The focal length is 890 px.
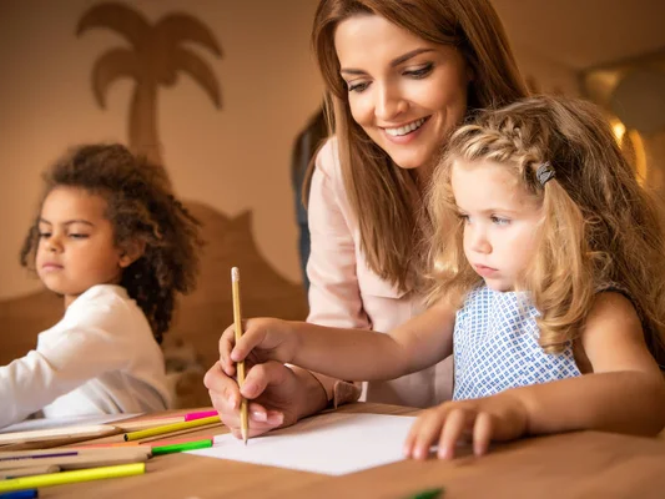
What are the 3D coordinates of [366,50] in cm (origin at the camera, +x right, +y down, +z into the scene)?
(5, -28, 125)

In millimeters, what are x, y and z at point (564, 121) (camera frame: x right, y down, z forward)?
(294, -162, 1118)

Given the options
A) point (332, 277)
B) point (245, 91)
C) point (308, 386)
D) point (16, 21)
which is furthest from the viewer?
point (245, 91)

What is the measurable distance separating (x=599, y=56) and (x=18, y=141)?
3195 mm

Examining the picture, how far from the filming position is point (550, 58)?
5.05m

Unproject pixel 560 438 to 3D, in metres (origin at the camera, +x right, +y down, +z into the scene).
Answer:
(0.20, 0.16, 0.76)

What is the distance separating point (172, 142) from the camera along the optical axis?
420 cm

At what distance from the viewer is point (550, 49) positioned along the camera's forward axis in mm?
5057

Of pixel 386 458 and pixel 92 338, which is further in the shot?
pixel 92 338

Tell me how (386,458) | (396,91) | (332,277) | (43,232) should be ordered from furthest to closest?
(43,232) > (332,277) > (396,91) > (386,458)

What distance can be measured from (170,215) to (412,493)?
146 cm

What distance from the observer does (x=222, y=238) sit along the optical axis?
4354mm

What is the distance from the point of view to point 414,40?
4.05ft

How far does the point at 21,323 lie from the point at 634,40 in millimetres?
3633

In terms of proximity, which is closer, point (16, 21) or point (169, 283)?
point (169, 283)

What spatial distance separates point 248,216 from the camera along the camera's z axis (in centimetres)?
444

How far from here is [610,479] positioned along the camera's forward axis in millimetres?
610

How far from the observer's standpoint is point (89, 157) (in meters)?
1.92

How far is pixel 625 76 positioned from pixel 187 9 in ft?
8.09

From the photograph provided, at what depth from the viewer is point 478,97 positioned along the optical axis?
133cm

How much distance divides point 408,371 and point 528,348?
0.59 feet

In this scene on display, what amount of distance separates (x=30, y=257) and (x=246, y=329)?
119 cm

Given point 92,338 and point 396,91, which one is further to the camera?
point 92,338
